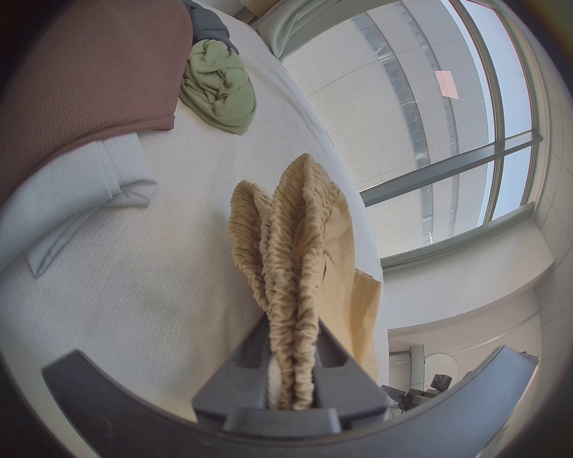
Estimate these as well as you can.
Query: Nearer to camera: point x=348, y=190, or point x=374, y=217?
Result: point x=348, y=190
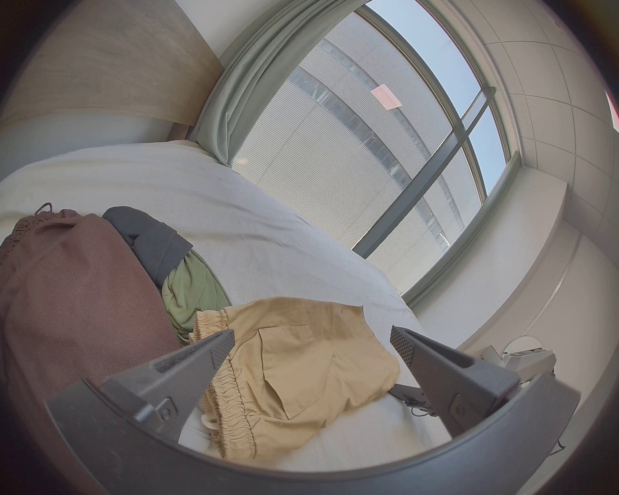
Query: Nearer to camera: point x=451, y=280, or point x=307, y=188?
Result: point x=307, y=188
